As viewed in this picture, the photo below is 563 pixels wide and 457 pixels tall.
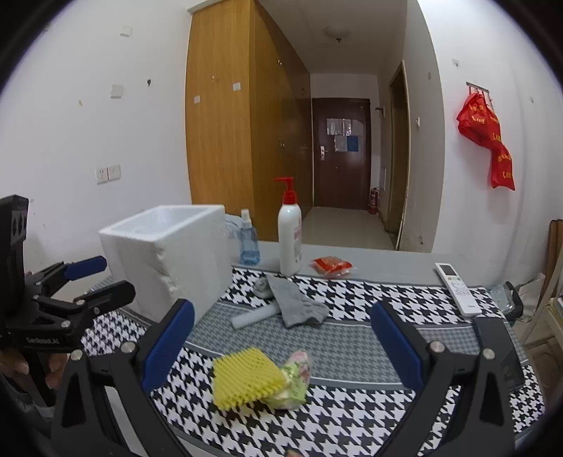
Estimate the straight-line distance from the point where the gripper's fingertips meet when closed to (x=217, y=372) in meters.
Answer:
0.164

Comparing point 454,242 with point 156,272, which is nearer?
point 156,272

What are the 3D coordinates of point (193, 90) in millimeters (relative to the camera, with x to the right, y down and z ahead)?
(-709, -1199, 1324)

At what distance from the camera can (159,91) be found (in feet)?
3.618

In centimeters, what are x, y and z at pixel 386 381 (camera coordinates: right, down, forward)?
(13.0, 17.7, 20.1)

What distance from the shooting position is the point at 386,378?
20.5 cm

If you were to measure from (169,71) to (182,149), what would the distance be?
0.689 metres

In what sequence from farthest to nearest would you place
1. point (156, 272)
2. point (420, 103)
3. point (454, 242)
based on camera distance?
1. point (420, 103)
2. point (454, 242)
3. point (156, 272)

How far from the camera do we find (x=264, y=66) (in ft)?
4.520

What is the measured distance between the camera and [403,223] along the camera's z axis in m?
1.929

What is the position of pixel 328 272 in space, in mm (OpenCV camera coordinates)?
(93, 67, 422)

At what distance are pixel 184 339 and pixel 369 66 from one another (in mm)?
3972

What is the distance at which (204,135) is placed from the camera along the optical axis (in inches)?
57.27

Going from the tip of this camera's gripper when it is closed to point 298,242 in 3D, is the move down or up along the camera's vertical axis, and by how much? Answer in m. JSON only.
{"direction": "up", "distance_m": 0.030}

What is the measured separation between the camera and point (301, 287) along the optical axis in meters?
0.411

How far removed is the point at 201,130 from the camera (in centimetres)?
144.4

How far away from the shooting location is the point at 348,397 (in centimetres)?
19.1

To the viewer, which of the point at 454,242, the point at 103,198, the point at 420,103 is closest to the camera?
the point at 103,198

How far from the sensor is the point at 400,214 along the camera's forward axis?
2537 mm

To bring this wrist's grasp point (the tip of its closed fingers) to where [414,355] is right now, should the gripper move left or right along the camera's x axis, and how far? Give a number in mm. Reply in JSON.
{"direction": "right", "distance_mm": 50}

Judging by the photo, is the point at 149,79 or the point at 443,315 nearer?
the point at 443,315

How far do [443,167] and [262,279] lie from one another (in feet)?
4.186

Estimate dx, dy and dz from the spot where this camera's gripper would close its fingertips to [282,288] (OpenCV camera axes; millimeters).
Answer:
(-1, 48, 232)

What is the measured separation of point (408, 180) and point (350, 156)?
6.368 ft

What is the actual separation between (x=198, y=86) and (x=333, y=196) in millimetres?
3015

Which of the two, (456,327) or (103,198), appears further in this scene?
(103,198)

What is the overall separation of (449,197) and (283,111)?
1740 mm
